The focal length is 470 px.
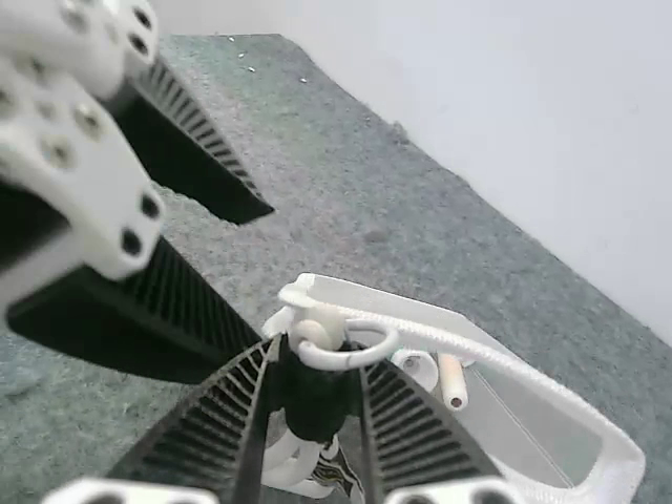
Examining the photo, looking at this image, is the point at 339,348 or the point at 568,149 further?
the point at 568,149

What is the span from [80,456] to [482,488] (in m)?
0.22

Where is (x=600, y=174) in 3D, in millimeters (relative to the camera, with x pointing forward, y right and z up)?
(424, 227, 69)

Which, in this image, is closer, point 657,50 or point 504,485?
point 504,485

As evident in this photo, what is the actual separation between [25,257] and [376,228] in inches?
11.77

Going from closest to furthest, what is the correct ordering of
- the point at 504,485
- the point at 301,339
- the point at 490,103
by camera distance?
the point at 504,485
the point at 301,339
the point at 490,103

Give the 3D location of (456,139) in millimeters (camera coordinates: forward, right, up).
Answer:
(510, 119, 122)

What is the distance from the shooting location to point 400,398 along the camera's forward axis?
10.1 centimetres

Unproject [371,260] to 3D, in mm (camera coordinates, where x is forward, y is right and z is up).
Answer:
(352, 19, -6)

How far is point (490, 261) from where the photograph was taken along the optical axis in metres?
0.39

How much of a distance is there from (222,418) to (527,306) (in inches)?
12.51

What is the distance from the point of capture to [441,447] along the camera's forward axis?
0.283 feet

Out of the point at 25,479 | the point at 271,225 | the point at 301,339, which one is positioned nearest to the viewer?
the point at 301,339

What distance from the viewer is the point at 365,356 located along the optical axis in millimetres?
116

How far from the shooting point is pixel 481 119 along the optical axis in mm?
484

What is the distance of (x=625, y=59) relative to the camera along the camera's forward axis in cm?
38.2

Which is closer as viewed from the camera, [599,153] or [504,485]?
[504,485]

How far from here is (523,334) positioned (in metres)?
0.35

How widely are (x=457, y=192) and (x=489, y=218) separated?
0.04m

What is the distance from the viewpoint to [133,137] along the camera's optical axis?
130 millimetres

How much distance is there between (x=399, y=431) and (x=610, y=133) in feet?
1.33

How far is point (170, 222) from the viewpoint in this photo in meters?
0.33

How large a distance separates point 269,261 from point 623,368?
27.6 cm
